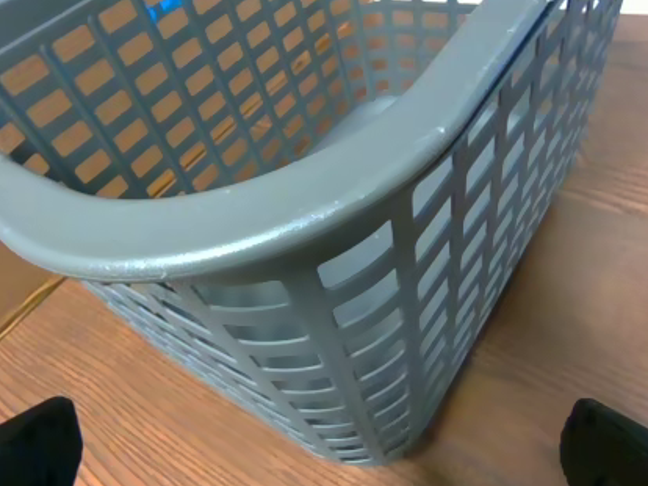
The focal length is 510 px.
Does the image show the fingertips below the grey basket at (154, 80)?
Yes.
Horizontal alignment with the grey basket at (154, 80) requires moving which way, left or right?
Left.
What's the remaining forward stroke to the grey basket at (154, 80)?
Approx. 31.6 cm.
